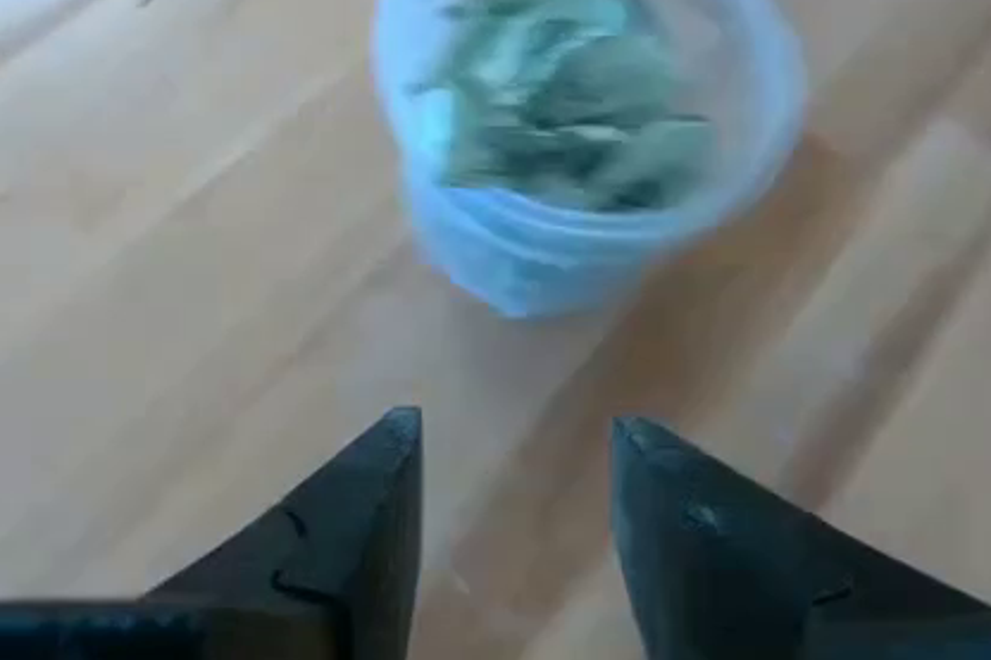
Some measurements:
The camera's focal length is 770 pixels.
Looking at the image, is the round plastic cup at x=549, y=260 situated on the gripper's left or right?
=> Right
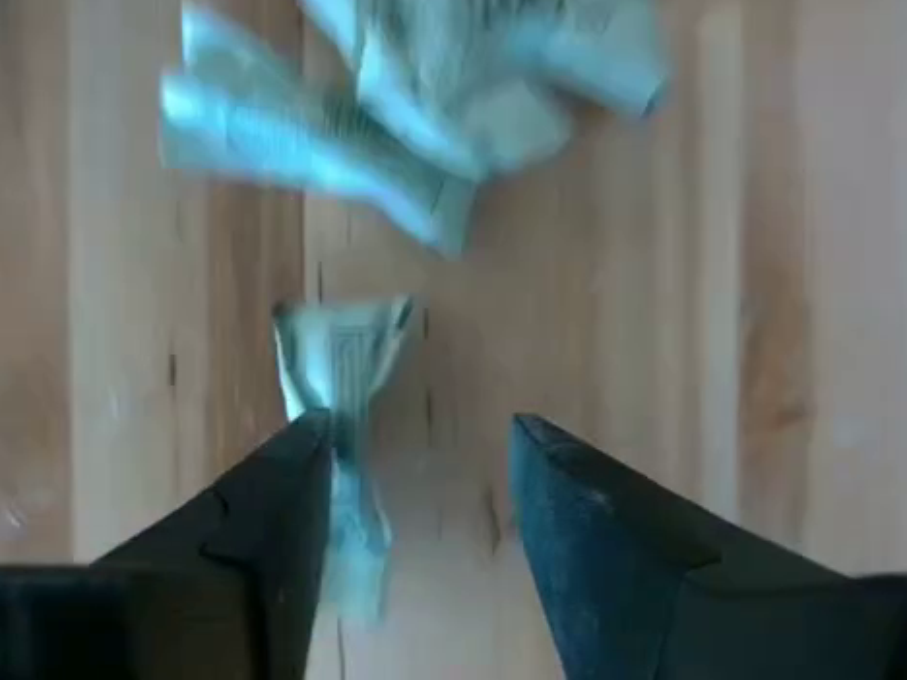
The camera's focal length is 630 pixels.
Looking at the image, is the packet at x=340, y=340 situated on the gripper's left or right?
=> Left
